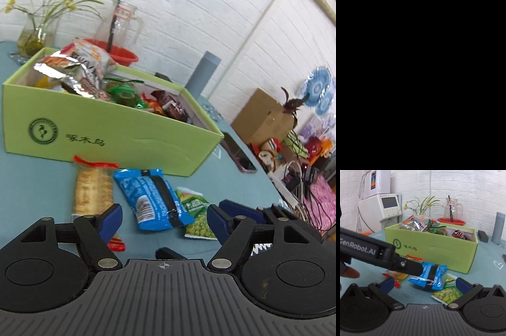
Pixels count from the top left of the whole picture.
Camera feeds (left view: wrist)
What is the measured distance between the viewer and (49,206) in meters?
0.17

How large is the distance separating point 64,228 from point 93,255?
31mm

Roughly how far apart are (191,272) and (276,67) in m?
1.01

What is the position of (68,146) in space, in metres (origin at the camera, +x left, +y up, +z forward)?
(0.113, 0.024, 0.199)

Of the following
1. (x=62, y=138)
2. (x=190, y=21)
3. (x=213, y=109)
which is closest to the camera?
(x=62, y=138)

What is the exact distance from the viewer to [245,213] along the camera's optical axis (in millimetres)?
198

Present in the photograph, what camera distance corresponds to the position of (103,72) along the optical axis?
0.24m

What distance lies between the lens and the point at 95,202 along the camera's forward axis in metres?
0.18

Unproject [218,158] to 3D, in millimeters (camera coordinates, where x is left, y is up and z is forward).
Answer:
(-112, 22, 422)

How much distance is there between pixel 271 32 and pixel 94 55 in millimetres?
805

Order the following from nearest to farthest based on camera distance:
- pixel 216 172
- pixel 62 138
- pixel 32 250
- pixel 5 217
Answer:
pixel 32 250, pixel 5 217, pixel 62 138, pixel 216 172

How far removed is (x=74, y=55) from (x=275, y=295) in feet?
0.90

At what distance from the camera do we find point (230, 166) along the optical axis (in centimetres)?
42.4

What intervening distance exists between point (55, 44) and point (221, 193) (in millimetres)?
668

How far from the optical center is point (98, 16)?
44.4cm

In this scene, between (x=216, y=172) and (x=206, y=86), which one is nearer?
(x=216, y=172)

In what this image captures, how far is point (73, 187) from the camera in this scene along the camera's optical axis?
19.9 centimetres

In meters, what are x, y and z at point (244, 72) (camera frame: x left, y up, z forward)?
(-0.340, 0.420, 0.737)

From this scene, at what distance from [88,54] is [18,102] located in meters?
0.11

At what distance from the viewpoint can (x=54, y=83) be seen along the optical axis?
0.20m

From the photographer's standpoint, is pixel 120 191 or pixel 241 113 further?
pixel 241 113

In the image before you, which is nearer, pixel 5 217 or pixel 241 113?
pixel 5 217

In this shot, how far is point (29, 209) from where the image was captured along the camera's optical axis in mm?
152
